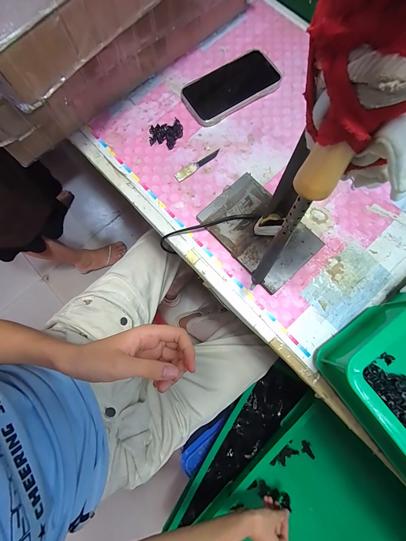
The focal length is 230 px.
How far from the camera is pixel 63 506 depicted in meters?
0.29

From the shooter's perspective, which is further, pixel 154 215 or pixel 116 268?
pixel 116 268

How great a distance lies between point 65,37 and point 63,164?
1.07 metres

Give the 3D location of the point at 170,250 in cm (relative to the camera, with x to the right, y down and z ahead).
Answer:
(-4.9, -3.1, 34.3)

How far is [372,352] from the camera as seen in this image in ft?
0.69

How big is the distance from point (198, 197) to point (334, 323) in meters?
0.25

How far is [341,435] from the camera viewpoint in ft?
1.84

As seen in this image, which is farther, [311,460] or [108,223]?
[108,223]

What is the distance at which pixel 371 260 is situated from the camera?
312mm

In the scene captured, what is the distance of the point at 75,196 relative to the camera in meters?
1.14

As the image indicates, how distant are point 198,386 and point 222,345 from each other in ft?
0.37

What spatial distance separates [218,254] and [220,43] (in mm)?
387

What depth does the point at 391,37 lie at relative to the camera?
0.250ft

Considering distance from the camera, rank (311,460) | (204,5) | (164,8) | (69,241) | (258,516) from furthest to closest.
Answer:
1. (69,241)
2. (311,460)
3. (258,516)
4. (204,5)
5. (164,8)

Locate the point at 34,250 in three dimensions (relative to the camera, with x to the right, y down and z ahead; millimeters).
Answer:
(-538, -63, 728)

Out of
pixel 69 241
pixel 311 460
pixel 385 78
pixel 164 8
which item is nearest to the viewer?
pixel 385 78

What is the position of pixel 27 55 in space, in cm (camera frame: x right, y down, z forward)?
(-16.9, -20.7, 21.9)

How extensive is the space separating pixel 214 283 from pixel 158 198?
0.15 metres

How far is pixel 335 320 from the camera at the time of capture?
11.64 inches

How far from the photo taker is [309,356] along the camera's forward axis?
11.34 inches

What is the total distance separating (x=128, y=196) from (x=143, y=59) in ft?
0.71

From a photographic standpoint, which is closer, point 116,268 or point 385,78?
point 385,78

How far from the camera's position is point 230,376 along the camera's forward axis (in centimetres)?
50.1
